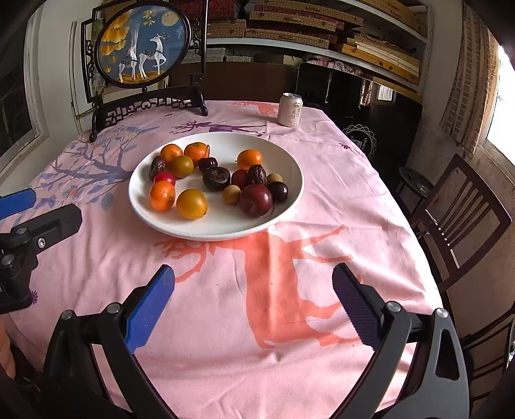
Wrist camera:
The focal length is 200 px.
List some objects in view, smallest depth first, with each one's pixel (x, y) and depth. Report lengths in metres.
1. small tan round fruit: [191, 204]; 0.221 m
2. small orange: [162, 193]; 0.230 m
3. white plate: [222, 221]; 0.242 m
4. small tan round fruit: [231, 194]; 0.254 m
5. red cherry tomato: [168, 177]; 0.259 m
6. small tan round fruit: [272, 177]; 0.279 m
7. small orange: [168, 152]; 0.291 m
8. small orange: [196, 151]; 0.302 m
9. small orange: [247, 158]; 0.305 m
10. white beverage can: [290, 106]; 0.473 m
11. black round stool: [416, 182]; 0.976 m

